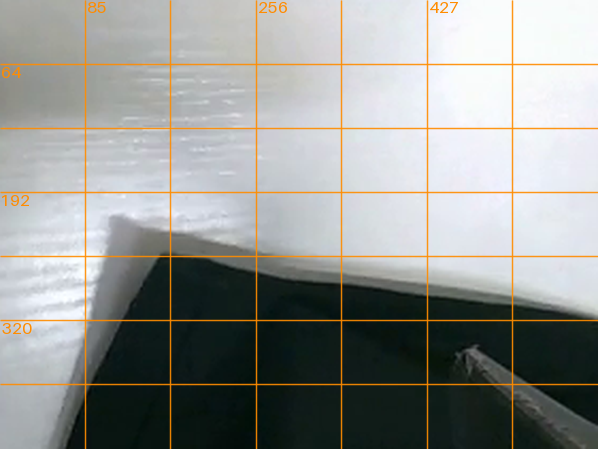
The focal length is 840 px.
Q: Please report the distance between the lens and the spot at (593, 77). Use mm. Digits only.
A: 261
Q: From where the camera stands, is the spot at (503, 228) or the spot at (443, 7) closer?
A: spot at (443, 7)
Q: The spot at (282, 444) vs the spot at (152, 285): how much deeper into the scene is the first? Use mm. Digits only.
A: 31
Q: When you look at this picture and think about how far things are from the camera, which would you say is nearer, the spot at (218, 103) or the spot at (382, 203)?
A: spot at (218, 103)
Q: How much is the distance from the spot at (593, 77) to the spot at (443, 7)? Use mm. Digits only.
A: 71
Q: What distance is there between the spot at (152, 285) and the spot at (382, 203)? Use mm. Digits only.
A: 69
